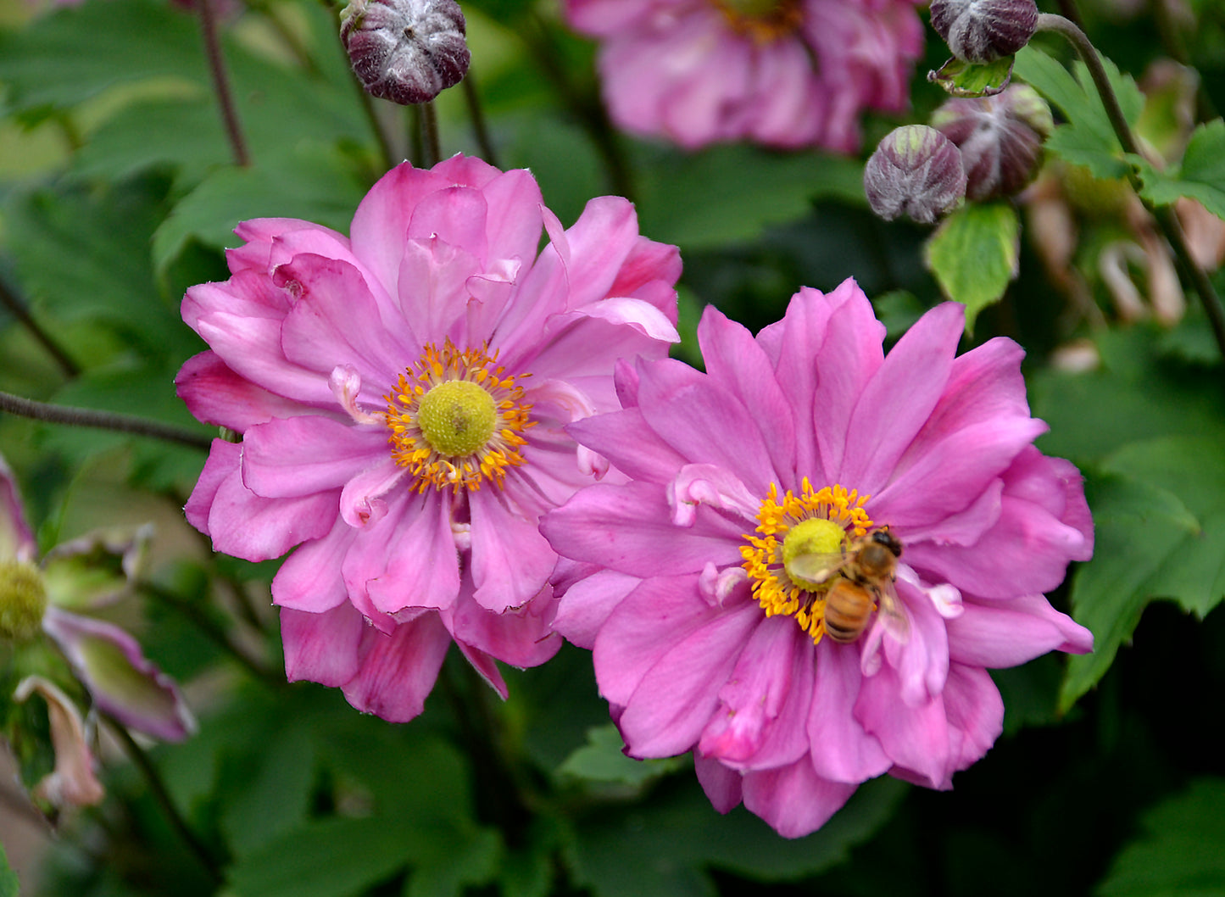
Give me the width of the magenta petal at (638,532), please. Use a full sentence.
To grasp the magenta petal at (638,532), the gripper must open about 1.1 cm.
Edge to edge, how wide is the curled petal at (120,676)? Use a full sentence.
The width across the curled petal at (120,676) works out to 1.0 cm.
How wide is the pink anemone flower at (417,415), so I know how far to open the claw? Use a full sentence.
The real-world width of the pink anemone flower at (417,415) is close to 7.0 cm.
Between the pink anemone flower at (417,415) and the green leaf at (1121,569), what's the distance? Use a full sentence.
Measured in 3D, the distance from the pink anemone flower at (417,415) to the green leaf at (1121,569) is 9.6 cm.
